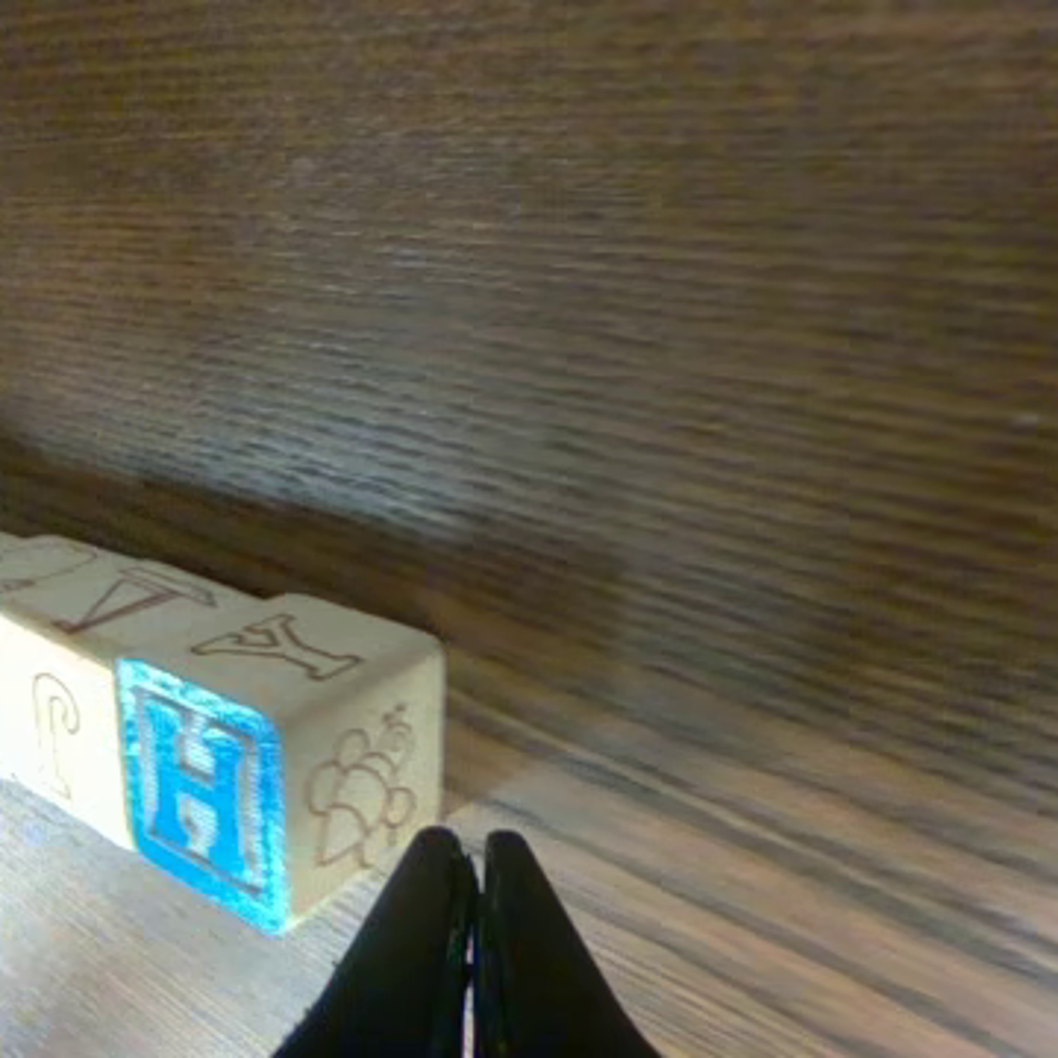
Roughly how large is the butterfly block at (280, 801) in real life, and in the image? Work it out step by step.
Physical span: about 4.6 cm
Edge pixels: (280, 598), (280, 930)
Apparent span = 930 - 598 = 332 px
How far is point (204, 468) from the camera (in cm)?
15.3
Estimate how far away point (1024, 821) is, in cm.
9.2
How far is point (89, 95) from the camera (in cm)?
15.0
